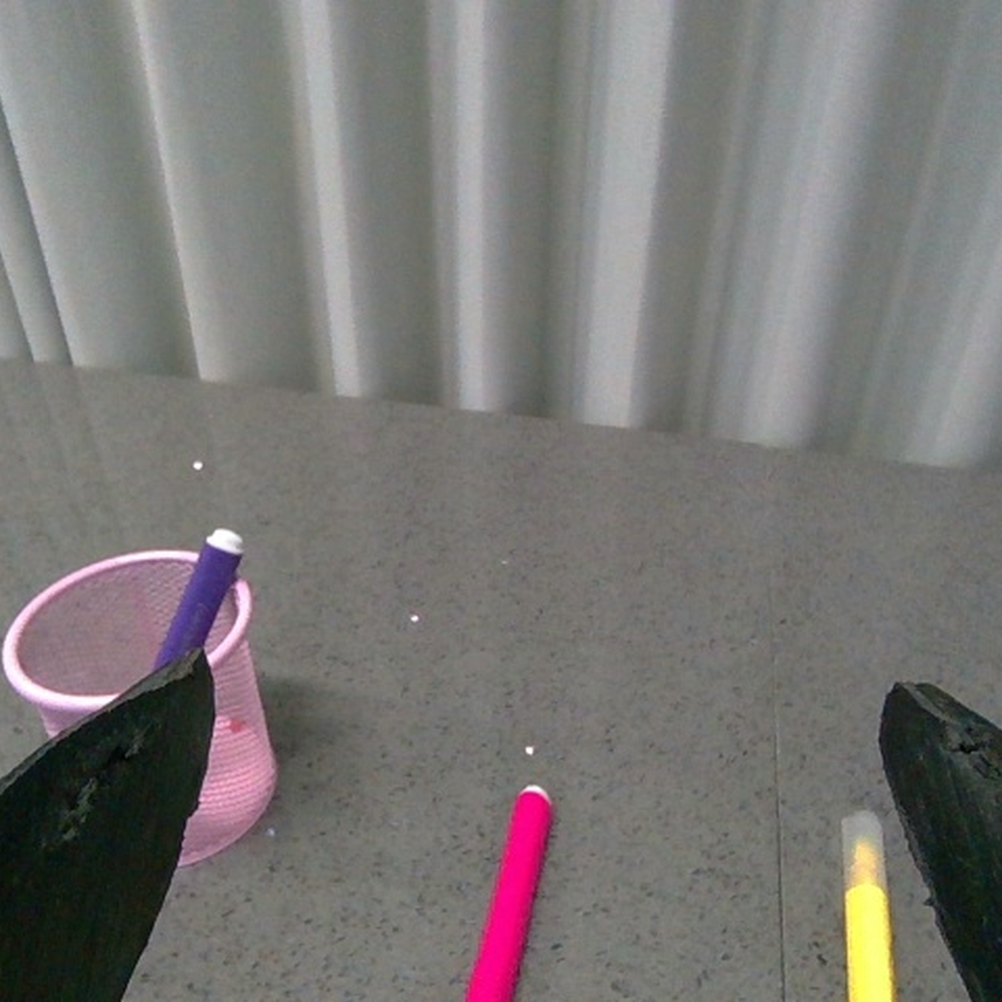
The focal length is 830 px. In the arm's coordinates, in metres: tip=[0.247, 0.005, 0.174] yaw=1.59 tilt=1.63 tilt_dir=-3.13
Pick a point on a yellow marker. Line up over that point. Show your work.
Yellow marker: at (865, 850)
Going straight down, the gripper lands: below the picture
Error right in the picture ≈ 0.138 m
Error up in the picture ≈ 0.150 m
Picture right, in the arm's axes = (cos(yaw), sin(yaw)) = (cos(1.59), sin(1.59)) = (-0.019, 1.000)
Picture up, in the arm's axes = (-sin(yaw), cos(yaw)) = (-1.000, -0.019)
Move = error right × picture right + error up × picture up = 0.138 × (-0.019, 1.000) + 0.150 × (-1.000, -0.019) = (-0.153, 0.135) m
Target = tip + move = (0.247, 0.005) + (-0.153, 0.135) = (0.094, 0.140) m
Distance to move = √((-0.153)² + 0.135²) = 0.204 m
Lined up before the move (within 0.02 m)? 0.204 ≥ 0.02, so no
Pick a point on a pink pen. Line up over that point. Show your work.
Pink pen: at (489, 965)
Going straight down, the gripper lands: below the picture
Error right in the picture ≈ -0.011 m
Error up in the picture ≈ 0.104 m
Picture right, in the arm's axes = (cos(yaw), sin(yaw)) = (cos(1.59), sin(1.59)) = (-0.019, 1.000)
Picture up, in the arm's axes = (-sin(yaw), cos(yaw)) = (-1.000, -0.019)
Move = error right × picture right + error up × picture up = -0.011 × (-0.019, 1.000) + 0.104 × (-1.000, -0.019) = (-0.104, -0.013) m
Target = tip + move = (0.247, 0.005) + (-0.104, -0.013) = (0.143, -0.008) m
Distance to move = √((-0.104)² + (-0.013)²) = 0.105 m
Lined up before the move (within 0.02 m)? 0.105 ≥ 0.02, so no
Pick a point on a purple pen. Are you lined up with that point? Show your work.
Purple pen: at (216, 568)
Going straight down, the gripper lands: below the picture
Error right in the picture ≈ -0.108 m
Error up in the picture ≈ 0.183 m
Picture right, in the arm's axes = (cos(yaw), sin(yaw)) = (cos(1.59), sin(1.59)) = (-0.019, 1.000)
Picture up, in the arm's axes = (-sin(yaw), cos(yaw)) = (-1.000, -0.019)
Move = error right × picture right + error up × picture up = -0.108 × (-0.019, 1.000) + 0.183 × (-1.000, -0.019) = (-0.181, -0.111) m
Target = tip + move = (0.247, 0.005) + (-0.181, -0.111) = (0.066, -0.106) m
Distance to move = √((-0.181)² + (-0.111)²) = 0.212 m
Lined up (within 0.02 m)? 0.212 ≥ 0.02, so no
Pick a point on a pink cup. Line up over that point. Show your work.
Pink cup: at (86, 637)
Going straight down, the gripper lands: below the picture
Error right in the picture ≈ -0.173 m
Error up in the picture ≈ 0.199 m
Picture right, in the arm's axes = (cos(yaw), sin(yaw)) = (cos(1.59), sin(1.59)) = (-0.019, 1.000)
Picture up, in the arm's axes = (-sin(yaw), cos(yaw)) = (-1.000, -0.019)
Move = error right × picture right + error up × picture up = -0.173 × (-0.019, 1.000) + 0.199 × (-1.000, -0.019) = (-0.196, -0.177) m
Target = tip + move = (0.247, 0.005) + (-0.196, -0.177) = (0.051, -0.172) m
Distance to move = √((-0.196)² + (-0.177)²) = 0.264 m
Lined up before the move (within 0.02 m)? 0.264 ≥ 0.02, so no
